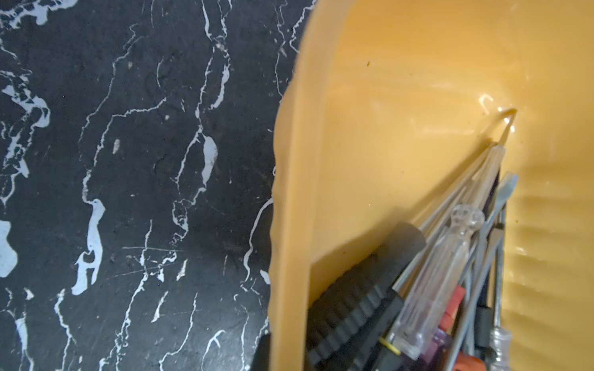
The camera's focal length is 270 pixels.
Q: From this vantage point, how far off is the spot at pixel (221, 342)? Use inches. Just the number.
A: 6.0
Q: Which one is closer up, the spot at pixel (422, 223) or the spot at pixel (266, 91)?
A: spot at pixel (422, 223)
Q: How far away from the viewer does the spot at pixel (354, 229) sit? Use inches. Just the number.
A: 5.2
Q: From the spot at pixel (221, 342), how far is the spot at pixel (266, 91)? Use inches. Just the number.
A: 5.6
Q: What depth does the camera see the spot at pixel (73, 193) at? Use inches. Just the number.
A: 5.9
